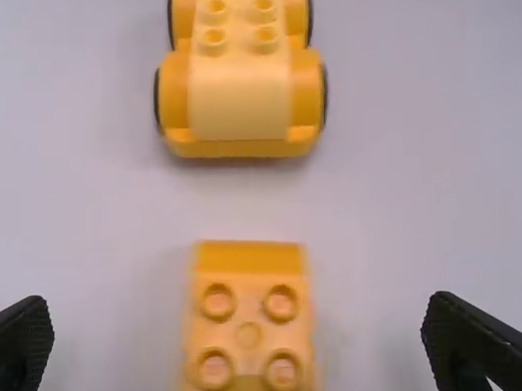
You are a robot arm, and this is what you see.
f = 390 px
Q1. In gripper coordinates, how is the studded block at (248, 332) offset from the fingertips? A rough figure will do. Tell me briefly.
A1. Head 2 mm right, 3 mm down and 2 mm back.

